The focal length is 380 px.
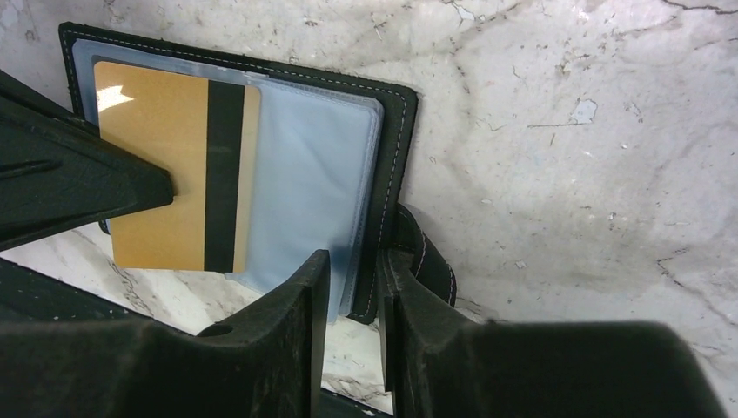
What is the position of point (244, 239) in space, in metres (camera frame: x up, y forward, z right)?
(-0.013, 0.168, -0.057)

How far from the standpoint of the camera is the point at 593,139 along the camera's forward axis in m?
0.121

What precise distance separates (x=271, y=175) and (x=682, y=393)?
0.141 m

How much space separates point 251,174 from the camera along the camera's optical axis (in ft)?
0.507

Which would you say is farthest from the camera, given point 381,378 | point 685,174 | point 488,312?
point 381,378

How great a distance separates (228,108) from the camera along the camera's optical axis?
5.59 inches

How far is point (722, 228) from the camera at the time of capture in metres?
0.120

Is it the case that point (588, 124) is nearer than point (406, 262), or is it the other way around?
point (588, 124)

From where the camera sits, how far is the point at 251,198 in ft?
0.523

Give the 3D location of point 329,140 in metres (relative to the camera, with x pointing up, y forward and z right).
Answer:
(0.026, 0.139, -0.016)

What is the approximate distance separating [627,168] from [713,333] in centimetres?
6.9

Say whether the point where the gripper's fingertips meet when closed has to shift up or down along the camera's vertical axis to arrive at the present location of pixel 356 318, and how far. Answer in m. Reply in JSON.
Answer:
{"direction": "down", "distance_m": 0.030}

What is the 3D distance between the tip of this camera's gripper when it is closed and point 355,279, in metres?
0.015

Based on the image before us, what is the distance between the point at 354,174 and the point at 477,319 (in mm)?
80

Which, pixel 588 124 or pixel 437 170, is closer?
pixel 588 124

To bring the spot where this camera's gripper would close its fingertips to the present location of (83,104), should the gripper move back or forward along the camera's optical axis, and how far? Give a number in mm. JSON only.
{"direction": "forward", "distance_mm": 19}

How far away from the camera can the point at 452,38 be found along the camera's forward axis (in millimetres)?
123

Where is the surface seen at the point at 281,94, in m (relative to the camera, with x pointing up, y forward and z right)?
(0.043, 0.139, -0.033)

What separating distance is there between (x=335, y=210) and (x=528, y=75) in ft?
0.271

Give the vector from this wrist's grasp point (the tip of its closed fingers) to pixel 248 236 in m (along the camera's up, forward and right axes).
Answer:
(0.007, 0.018, -0.048)

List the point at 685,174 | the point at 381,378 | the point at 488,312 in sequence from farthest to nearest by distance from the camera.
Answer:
the point at 381,378, the point at 488,312, the point at 685,174

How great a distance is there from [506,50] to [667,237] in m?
0.083

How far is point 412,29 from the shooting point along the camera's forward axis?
0.411 feet

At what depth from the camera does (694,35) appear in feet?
0.343

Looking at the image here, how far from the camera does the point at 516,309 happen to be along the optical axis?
151mm

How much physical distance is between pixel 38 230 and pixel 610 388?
0.168 m
